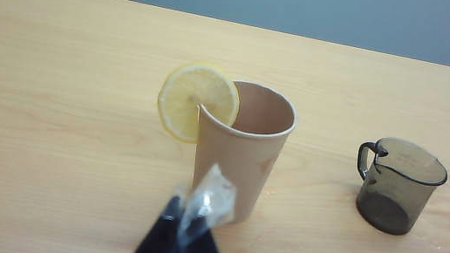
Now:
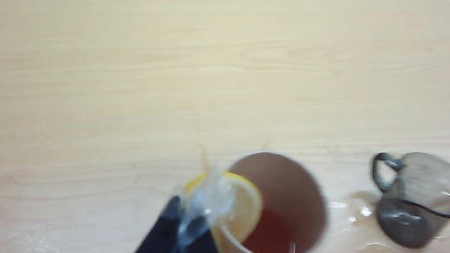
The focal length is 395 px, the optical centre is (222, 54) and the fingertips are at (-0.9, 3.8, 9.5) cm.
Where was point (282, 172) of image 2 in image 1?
[266, 101]
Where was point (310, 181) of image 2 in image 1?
[285, 101]
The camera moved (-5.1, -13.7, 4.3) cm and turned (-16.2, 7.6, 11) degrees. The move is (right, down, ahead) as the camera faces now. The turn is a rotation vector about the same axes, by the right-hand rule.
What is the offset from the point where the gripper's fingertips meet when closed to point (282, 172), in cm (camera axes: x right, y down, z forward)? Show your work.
Same point in image 1: (266, 101)
Lens distortion: small
Corrected for the turn = (266, 101) rotated by (16.2, -7.6, -11) degrees = (211, -15)
Shift in y = -15 - 172 = -187 px
Pixels from centre = -15 - 54 = -69 px
Depth = (focal length · move down - pixels from centre · move ahead) / shift = (395 · (-13.7) - (-69) · 4.3) / (-187) = (-5411.5 - (-296.7)) / (-187) = -5114.8 / (-187) = 27.4 cm
Right of the camera = (x - centre x) · depth / focal length = (282 - 222) · 27.4 / 395 = 4.2 cm
Down from the camera = (y - centre y) · depth / focal length = (172 - 54) · 27.4 / 395 = 8.2 cm
Offset = (right, down, depth) - fingertips = (4.2, 8.2, 27.4) - (-0.9, 3.8, 9.5) = (5.1, 4.4, 17.9) cm
Would closing now pinch that exact spot? no
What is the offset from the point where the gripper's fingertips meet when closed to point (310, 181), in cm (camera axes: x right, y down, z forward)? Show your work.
Same point in image 1: (285, 101)
Lens distortion: small
Corrected for the turn = (285, 101) rotated by (16.2, -7.6, -11) degrees = (229, -19)
Shift in y = -19 - 181 = -200 px
Pixels from centre = -19 - 54 = -73 px
Depth = (focal length · move down - pixels from centre · move ahead) / shift = (395 · (-13.7) - (-73) · 4.3) / (-200) = (-5411.5 - (-313.9)) / (-200) = -5097.6 / (-200) = 25.5 cm
Right of the camera = (x - centre x) · depth / focal length = (310 - 222) · 25.5 / 395 = 5.7 cm
Down from the camera = (y - centre y) · depth / focal length = (181 - 54) · 25.5 / 395 = 8.2 cm
Offset = (right, down, depth) - fingertips = (5.7, 8.2, 25.5) - (-0.9, 3.8, 9.5) = (6.6, 4.4, 16.0) cm
Would closing now pinch that exact spot? no
